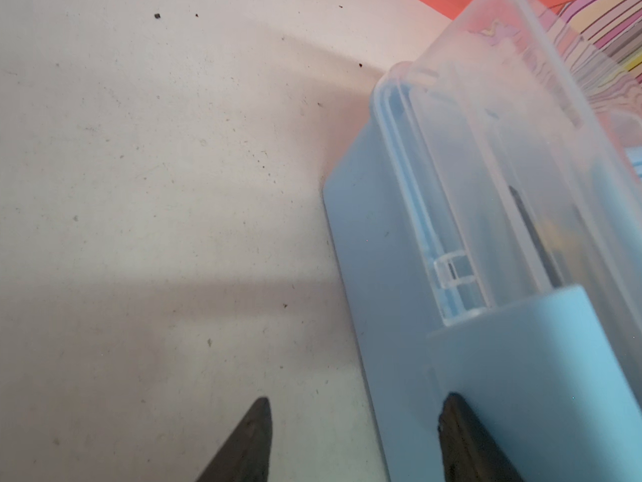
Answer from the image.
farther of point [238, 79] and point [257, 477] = point [238, 79]
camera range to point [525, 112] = 10.0 cm
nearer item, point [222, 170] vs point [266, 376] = point [266, 376]
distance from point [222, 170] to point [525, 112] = 13.9 cm
